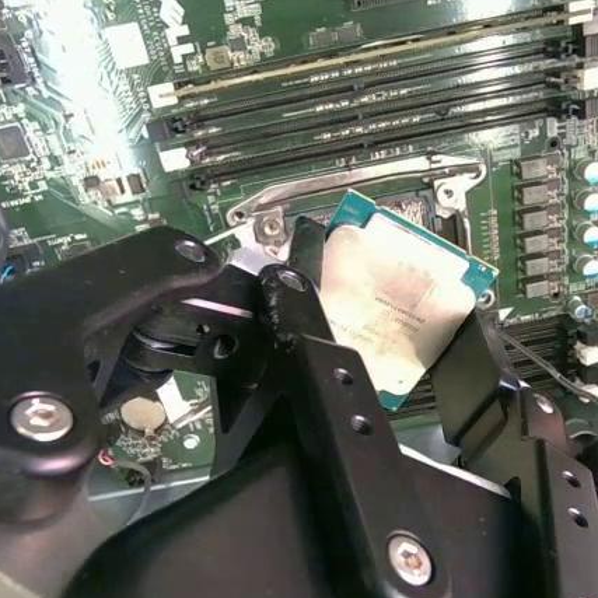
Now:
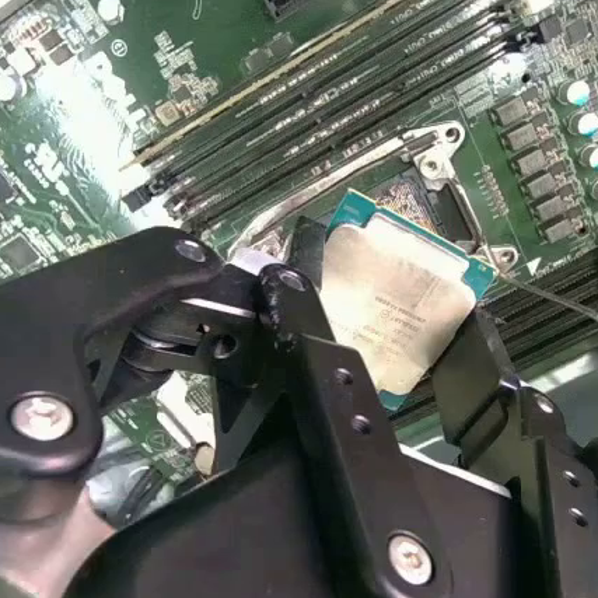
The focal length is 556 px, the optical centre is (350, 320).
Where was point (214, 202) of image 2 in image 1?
[232, 159]
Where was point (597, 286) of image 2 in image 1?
[552, 349]
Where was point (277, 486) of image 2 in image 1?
on the gripper
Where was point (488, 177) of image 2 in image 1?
[492, 220]
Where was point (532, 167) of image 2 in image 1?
[534, 224]
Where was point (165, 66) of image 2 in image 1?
[231, 12]
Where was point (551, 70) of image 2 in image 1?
[576, 144]
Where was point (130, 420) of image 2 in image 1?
hidden
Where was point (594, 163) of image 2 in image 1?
[586, 238]
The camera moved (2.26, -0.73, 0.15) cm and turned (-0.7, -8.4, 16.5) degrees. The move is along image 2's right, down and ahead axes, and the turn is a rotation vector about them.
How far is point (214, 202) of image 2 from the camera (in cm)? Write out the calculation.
In image 1: (232, 159)
Lens distortion: small
Without the rotation = (232, 159) rotated by (0.7, 8.4, -16.5) degrees = (273, 184)
Parallax in x = 273 - 214 = 59 px
Pixels from centre = 273 - 350 = -77 px
Depth = (focal length * move right - pixels from centre * move ahead) / parallax = (556 * 2.26 - (-77) * 0.15) / 59 = (1256.56 - (-11.55)) / 59 = 1268.11 / 59 = 21.5 cm
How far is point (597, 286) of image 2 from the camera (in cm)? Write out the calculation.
In image 1: (552, 349)
Lens distortion: small
Without the rotation = (552, 349) rotated by (0.7, 8.4, -16.5) degrees = (648, 269)
Parallax in x = 648 - 597 = 51 px
Pixels from centre = 648 - 350 = 298 px
Depth = (focal length * move right - pixels from centre * move ahead) / parallax = (556 * 2.26 - 298 * 0.15) / 51 = (1256.56 - 44.7) / 51 = 1211.86 / 51 = 23.8 cm
